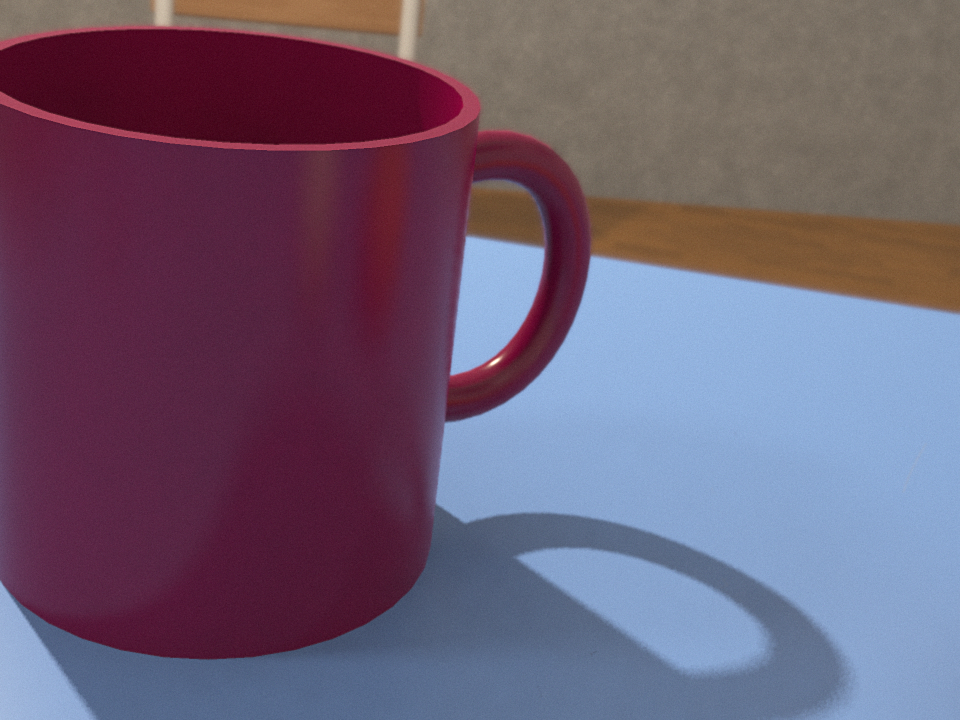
I want to know how far pixel (869,509) is from the camera. (in centimetres)
About 29.2 cm from the camera.
What's the distance from my viewpoint to the mug at (242,327) (centimetres)?
19.3 cm from the camera.
How far into the scene is pixel (839,164), counting from the camera (centimetres)?
The camera is 337.9 cm from pixel (839,164).
i need the depth for pixel (597,207)
(in centimetres)
325.9 cm or so.
how far away is pixel (953,249) from the camera in this shot
(in centimetres)
The depth is 327.9 cm.
Between pixel (303,137) and pixel (177,442), which is further from where the shot was taken?
Farther: pixel (303,137)
What's the depth to pixel (117,145) (centimetres)?
Approximately 18.1 cm.
